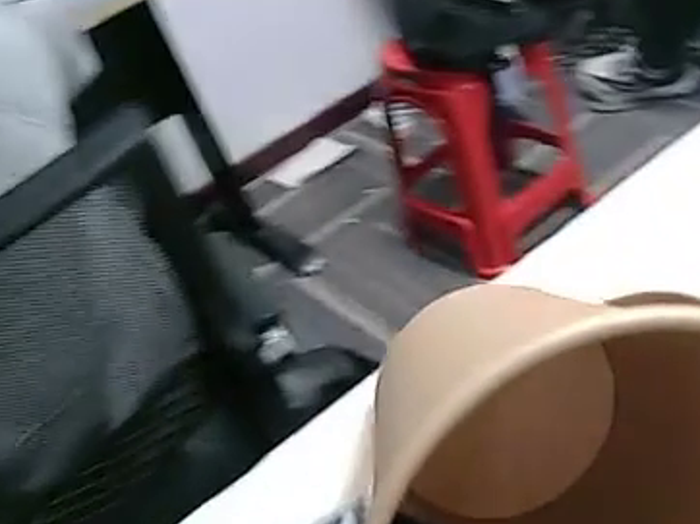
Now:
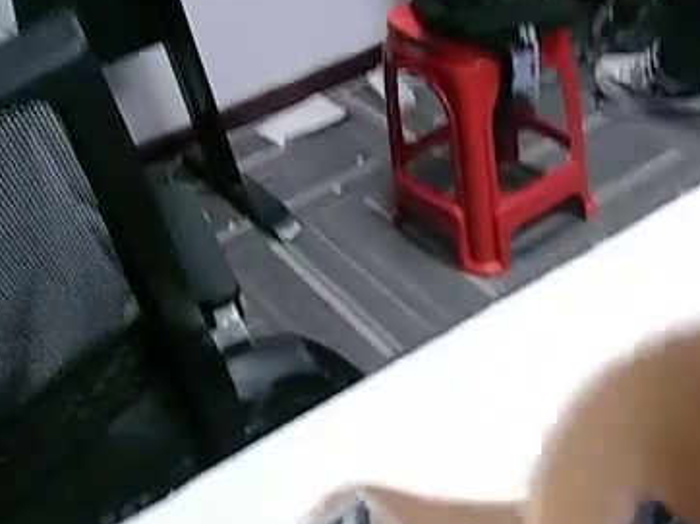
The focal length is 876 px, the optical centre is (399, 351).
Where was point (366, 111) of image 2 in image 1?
[369, 144]
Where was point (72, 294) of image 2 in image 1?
[141, 341]
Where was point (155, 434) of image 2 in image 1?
[223, 449]
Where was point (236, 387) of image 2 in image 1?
[285, 398]
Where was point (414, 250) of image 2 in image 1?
[432, 265]
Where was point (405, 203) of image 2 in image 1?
[416, 223]
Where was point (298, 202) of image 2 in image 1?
[317, 236]
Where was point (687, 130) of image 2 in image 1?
[671, 113]
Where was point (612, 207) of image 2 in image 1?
hidden
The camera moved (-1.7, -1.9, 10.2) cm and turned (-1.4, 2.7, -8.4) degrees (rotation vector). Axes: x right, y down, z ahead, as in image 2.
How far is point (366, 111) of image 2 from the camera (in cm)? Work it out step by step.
Same point in image 1: (369, 144)
Lens distortion: small
With the camera's turn undone = (369, 144) rotated by (1.4, -2.7, 8.4) degrees = (360, 116)
Shift in x = 360 - 366 = -6 px, too small to triangulate
Depth by eye ≈ 185.0 cm
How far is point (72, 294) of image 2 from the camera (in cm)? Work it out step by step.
Same point in image 1: (141, 341)
Lens distortion: small
With the camera's turn undone = (141, 341) rotated by (1.4, -2.7, 8.4) degrees = (101, 278)
Shift in x = 101 - 72 = 29 px
Pixels from centre = 101 - 399 = -298 px
Depth = (focal length × move right - pixels from centre × move ahead) / shift = (876 × (-1.7) - (-298) × 10.2) / 29 = (-1489.2 - (-3039.6)) / 29 = 1550.4 / 29 = 53.5 cm
